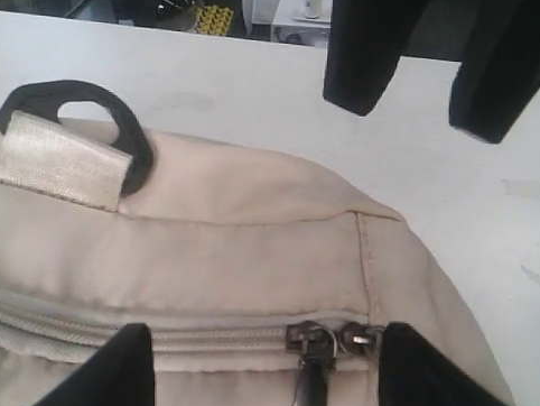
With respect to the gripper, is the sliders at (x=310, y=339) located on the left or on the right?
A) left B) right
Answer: B) right
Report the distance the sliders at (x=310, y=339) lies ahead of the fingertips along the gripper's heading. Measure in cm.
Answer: 3.0 cm.
